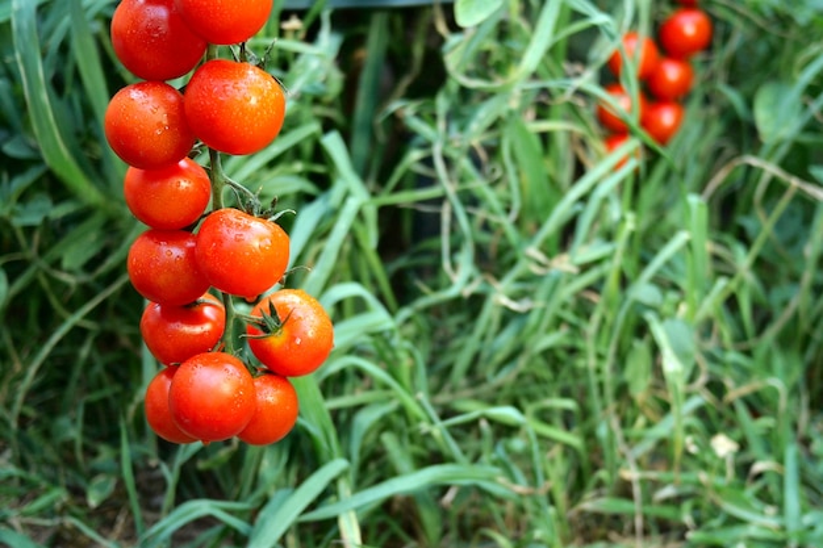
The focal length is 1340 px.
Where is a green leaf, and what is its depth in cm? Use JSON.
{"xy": [776, 112], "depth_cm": 90.1}
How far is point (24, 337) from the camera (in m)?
0.789
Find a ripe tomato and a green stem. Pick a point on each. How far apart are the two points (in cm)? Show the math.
Ripe tomato: at (234, 107), depth ≈ 46.3 cm
Green stem: at (220, 204), depth ≈ 49.6 cm
Gap across the image ≈ 3.3 cm
Depth gap = 49.6 - 46.3 = 3.3 cm
Straight-line distance = sqrt(gap across the image^2 + depth gap^2) = sqrt(3.3^2 + 3.3^2) = 4.7 cm
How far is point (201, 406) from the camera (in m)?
0.488
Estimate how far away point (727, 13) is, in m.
0.948
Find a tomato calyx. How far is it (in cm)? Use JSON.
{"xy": [266, 322], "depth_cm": 51.3}
